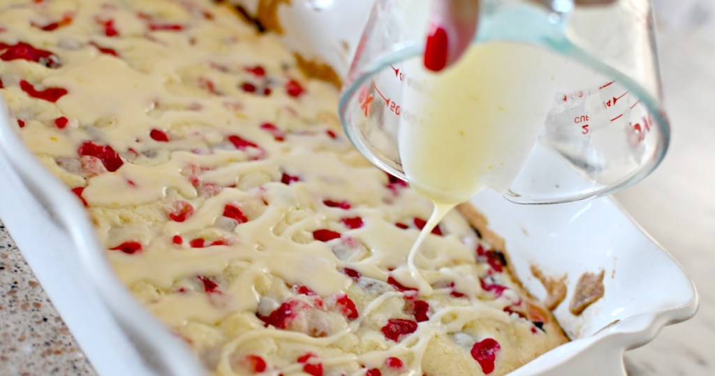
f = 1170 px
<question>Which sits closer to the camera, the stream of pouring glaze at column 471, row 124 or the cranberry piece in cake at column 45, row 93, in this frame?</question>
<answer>The stream of pouring glaze, it seems.</answer>
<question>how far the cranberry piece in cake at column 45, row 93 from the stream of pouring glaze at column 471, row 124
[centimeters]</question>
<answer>Close to 17.5 cm.</answer>
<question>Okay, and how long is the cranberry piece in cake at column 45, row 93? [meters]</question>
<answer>close to 0.018 m</answer>
